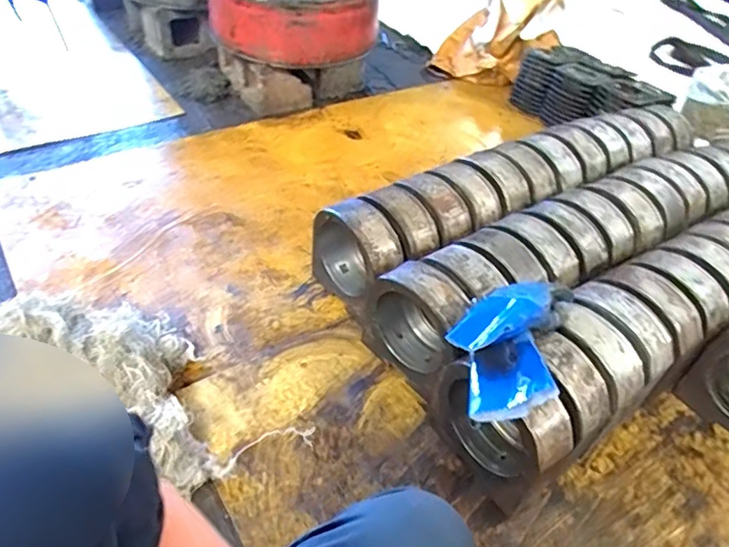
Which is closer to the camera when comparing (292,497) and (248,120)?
(292,497)

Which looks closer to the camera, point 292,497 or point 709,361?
point 292,497

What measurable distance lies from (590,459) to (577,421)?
0.726ft

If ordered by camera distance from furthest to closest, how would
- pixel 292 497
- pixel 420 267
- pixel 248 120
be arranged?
pixel 248 120 > pixel 420 267 > pixel 292 497

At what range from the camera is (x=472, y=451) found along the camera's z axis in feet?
3.134

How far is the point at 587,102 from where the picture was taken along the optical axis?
1832mm

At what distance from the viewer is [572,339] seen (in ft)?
3.092

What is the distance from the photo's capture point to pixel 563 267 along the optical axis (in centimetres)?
111.7

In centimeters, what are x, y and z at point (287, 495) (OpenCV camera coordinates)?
(-13.1, 37.7, 94.2)

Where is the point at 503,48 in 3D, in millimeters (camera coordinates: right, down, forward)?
(524, -847, 2082)

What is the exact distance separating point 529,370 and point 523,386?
0.031 m

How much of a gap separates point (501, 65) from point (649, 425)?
147.3 cm

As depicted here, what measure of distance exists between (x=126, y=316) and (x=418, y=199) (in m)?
0.640

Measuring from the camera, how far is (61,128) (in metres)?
1.630

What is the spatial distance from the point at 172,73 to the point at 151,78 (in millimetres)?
77

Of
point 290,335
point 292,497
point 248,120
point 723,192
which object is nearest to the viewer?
point 292,497

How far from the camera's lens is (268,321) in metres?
1.225

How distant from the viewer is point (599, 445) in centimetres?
107.0

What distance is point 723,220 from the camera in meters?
1.259

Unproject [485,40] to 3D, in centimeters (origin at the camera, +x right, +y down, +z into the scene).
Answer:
(46.1, -88.7, 210.8)

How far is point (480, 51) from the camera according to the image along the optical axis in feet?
6.947

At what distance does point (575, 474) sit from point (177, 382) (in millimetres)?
771
